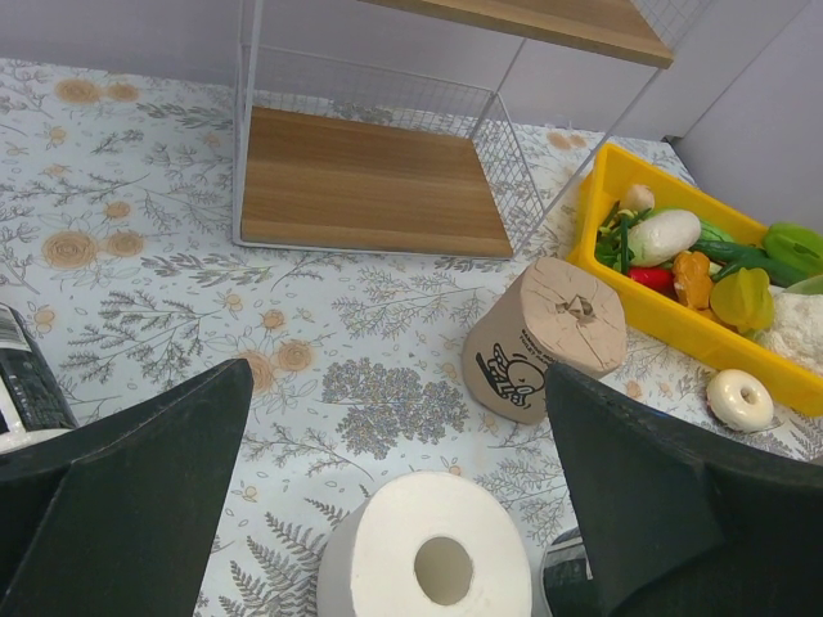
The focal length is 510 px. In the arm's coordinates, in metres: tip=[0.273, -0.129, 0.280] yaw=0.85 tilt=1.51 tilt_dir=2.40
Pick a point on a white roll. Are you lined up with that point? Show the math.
White roll: at (432, 546)
Spot straight below the gripper: (274, 547)
Offset right in the image ≈ 0.079 m
Offset up in the image ≈ -0.011 m
Image right, in the arm's axes = (cos(yaw), sin(yaw)) = (cos(0.85), sin(0.85)) = (0.660, 0.751)
Image up, in the arm's axes = (-sin(yaw), cos(yaw)) = (-0.751, 0.660)
Move = offset right · image right + offset up · image up = 0.079 · (0.660, 0.751) + (-0.011) · (-0.751, 0.660) = (0.060, 0.052) m
Target = tip + move = (0.273, -0.129) + (0.060, 0.052) = (0.333, -0.077) m
Length of the move = √(0.060² + 0.052²) = 0.079 m
Lined up (within 0.02 m)? 0.079 ≥ 0.02, so no
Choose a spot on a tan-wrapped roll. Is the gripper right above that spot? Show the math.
Tan-wrapped roll: at (558, 314)
Spot straight below the gripper: (274, 547)
Offset right in the image ≈ 0.180 m
Offset up in the image ≈ 0.162 m
Image right, in the arm's axes = (cos(yaw), sin(yaw)) = (cos(0.85), sin(0.85)) = (0.660, 0.751)
Image up, in the arm's axes = (-sin(yaw), cos(yaw)) = (-0.751, 0.660)
Move = offset right · image right + offset up · image up = 0.180 · (0.660, 0.751) + 0.162 · (-0.751, 0.660) = (-0.003, 0.242) m
Target = tip + move = (0.273, -0.129) + (-0.003, 0.242) = (0.270, 0.113) m
Length of the move = √((-0.003)² + 0.242²) = 0.242 m
Lined up (within 0.02 m)? 0.242 ≥ 0.02, so no
